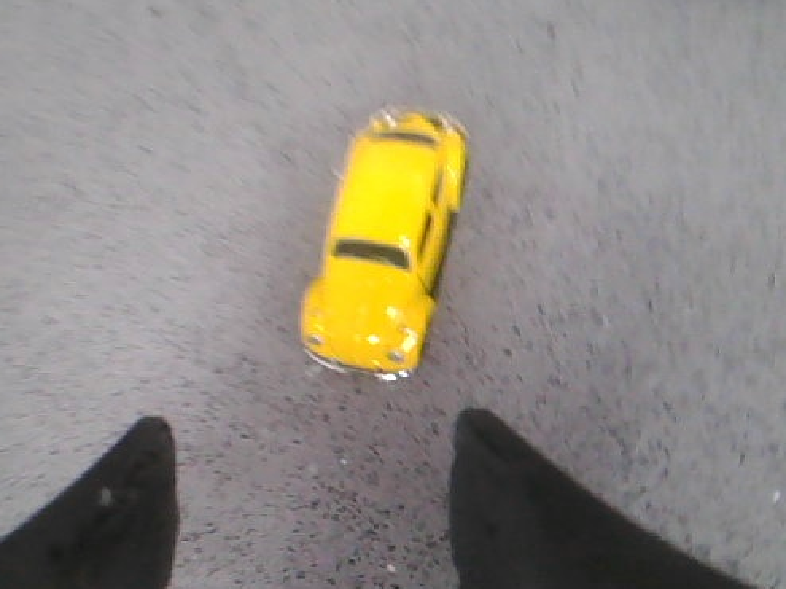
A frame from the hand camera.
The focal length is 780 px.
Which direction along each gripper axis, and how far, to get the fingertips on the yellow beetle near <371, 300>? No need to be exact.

Right by 3cm, down by 3cm and forward by 17cm.

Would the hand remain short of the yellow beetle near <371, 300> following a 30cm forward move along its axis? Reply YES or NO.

NO.

